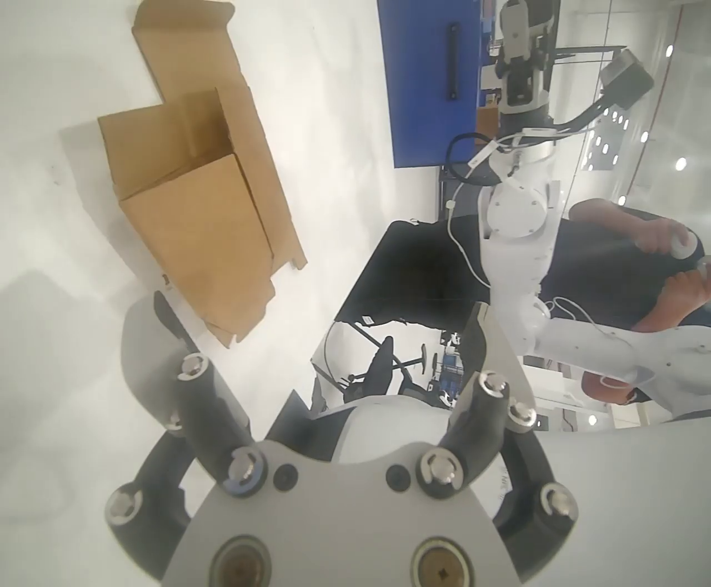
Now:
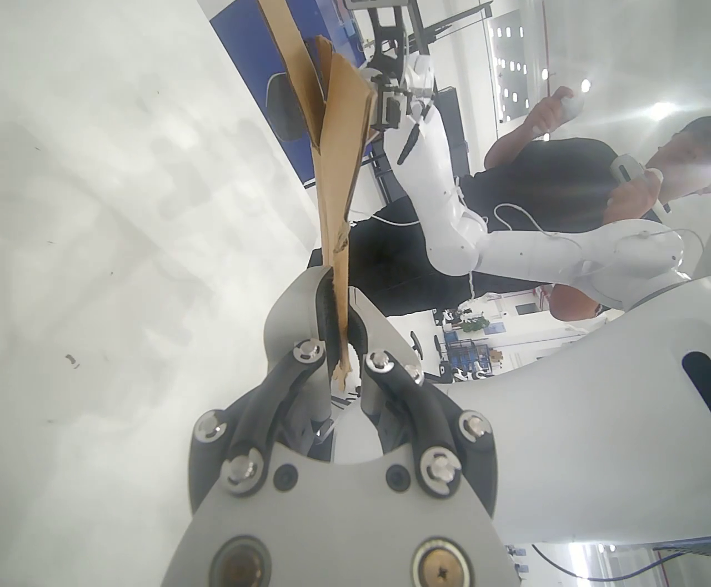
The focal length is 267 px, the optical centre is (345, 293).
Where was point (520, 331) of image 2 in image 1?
hidden
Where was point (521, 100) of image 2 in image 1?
[611, 154]
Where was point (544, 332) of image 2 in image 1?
[542, 390]
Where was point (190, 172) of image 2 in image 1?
[311, 124]
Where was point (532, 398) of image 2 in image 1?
[562, 468]
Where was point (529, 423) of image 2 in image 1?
hidden
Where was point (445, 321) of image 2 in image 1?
[450, 343]
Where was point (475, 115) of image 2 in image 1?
[559, 153]
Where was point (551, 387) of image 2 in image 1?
[584, 464]
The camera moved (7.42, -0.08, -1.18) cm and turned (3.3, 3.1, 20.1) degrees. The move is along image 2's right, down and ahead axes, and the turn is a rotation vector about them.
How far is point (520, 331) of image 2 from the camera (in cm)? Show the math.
Same point in image 1: hidden, so can't triangulate
Depth ≈ 590.4 cm
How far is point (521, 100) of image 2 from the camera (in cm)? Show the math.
Same point in image 1: (611, 154)
Lens distortion: too large to triangulate
Depth ≈ 488.3 cm
